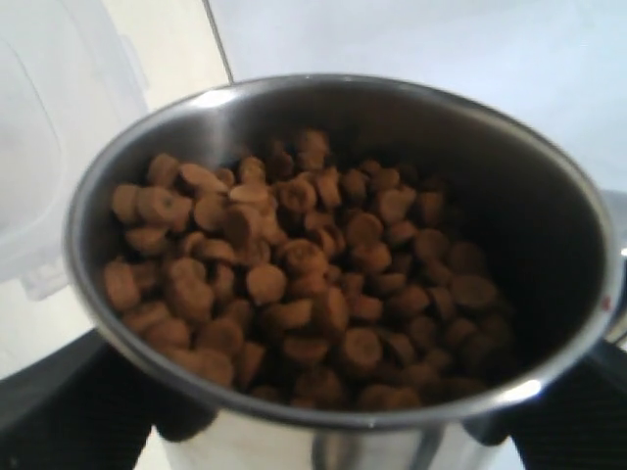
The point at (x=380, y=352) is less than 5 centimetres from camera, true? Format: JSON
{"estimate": false}

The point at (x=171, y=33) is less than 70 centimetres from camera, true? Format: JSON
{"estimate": true}

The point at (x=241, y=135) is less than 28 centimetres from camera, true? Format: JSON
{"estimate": true}

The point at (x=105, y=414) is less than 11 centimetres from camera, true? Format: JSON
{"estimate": true}

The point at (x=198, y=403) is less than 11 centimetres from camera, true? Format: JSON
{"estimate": true}

